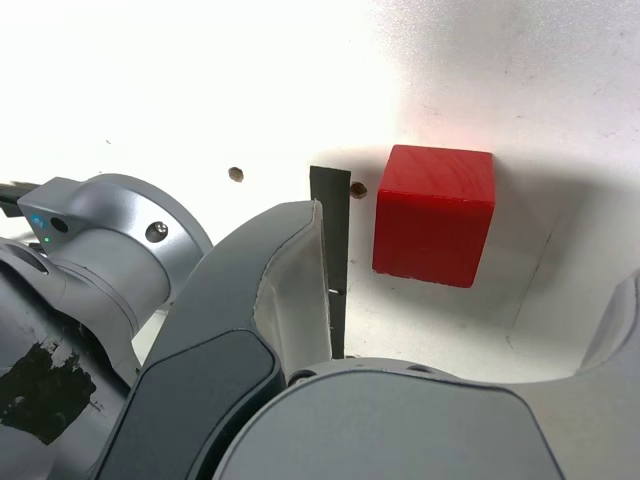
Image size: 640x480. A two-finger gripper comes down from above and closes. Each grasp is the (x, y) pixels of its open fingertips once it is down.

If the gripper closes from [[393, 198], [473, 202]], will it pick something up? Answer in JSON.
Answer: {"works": false, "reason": "too_narrow"}

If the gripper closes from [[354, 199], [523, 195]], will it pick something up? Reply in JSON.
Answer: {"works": true}

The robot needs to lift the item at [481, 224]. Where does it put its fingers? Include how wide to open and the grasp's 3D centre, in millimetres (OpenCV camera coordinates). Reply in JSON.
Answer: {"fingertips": [[361, 191], [509, 210]], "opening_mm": 62, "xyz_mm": [50, -17, 168]}

